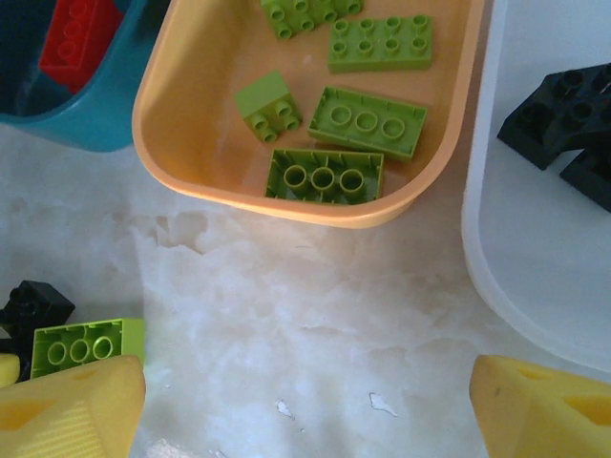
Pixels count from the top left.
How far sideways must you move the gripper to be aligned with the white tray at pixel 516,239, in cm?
Right 11.1 centimetres

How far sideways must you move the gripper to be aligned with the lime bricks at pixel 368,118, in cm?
Right 3.7 centimetres

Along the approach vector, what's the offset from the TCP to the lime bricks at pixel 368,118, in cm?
16.1 centimetres

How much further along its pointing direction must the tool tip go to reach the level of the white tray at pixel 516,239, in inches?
4.2 inches

